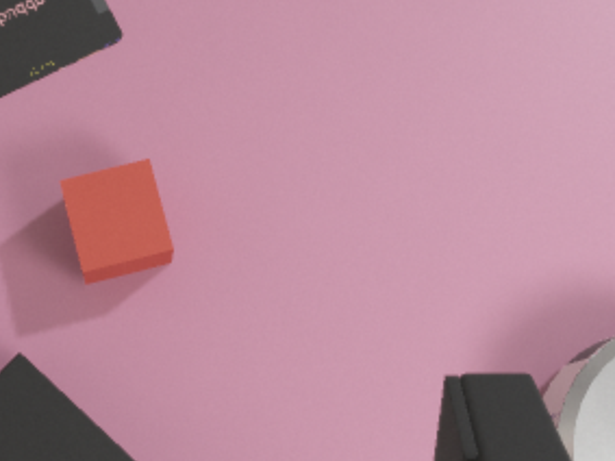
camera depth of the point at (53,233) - 17.0 inches
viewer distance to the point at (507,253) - 17.8 inches
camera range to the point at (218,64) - 17.8 inches
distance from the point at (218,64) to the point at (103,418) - 5.2 inches
